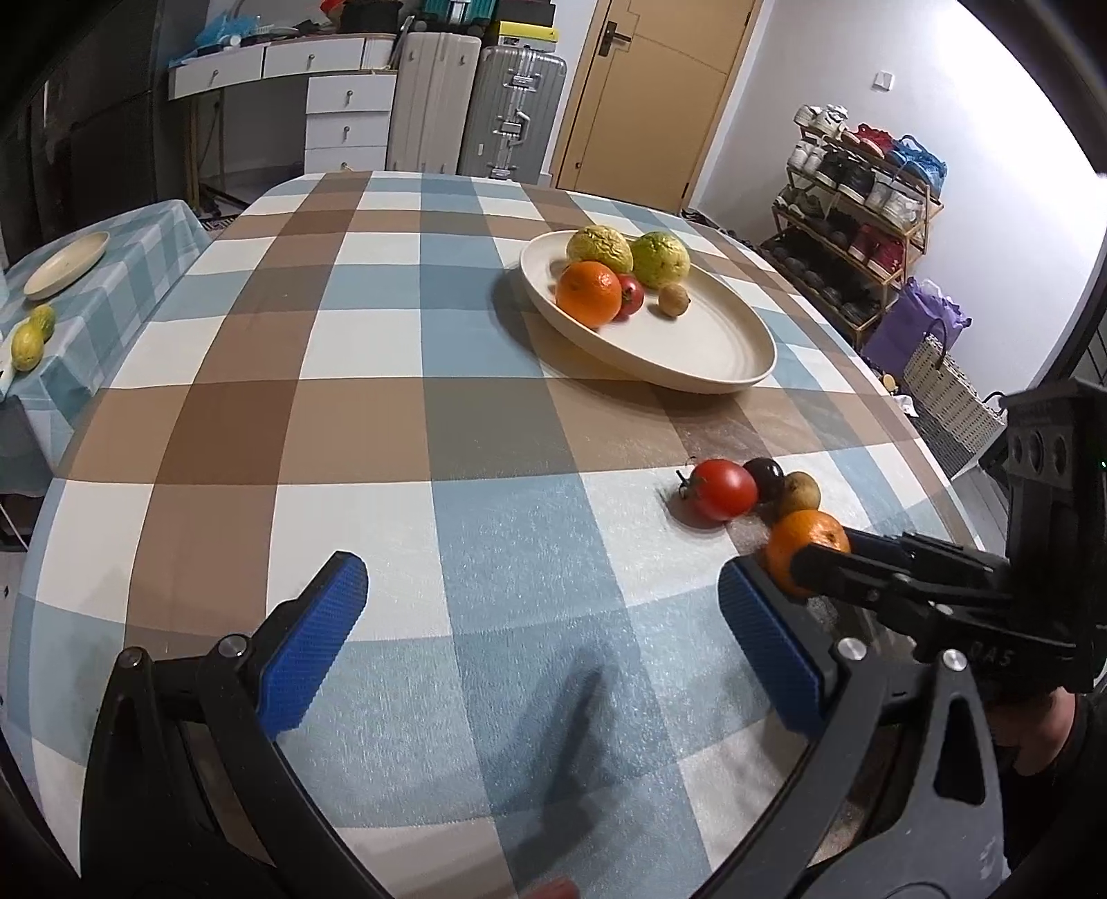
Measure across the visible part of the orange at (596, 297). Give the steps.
Real span ≈ 4.1 cm
Opposite edges: (562, 273), (618, 312)
Span in the image = sqrt((618 - 562)^2 + (312 - 273)^2) = 68 px
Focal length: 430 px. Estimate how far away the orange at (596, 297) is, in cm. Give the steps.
Depth = focal length * real span / span in the image = 430 * 4.1 / 68 = 25.9 cm
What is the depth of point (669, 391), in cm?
25.1
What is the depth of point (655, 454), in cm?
21.2
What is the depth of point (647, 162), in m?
2.081
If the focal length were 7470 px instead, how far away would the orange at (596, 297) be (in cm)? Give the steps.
Depth = focal length * real span / span in the image = 7470 * 4.1 / 68 = 450.4 cm
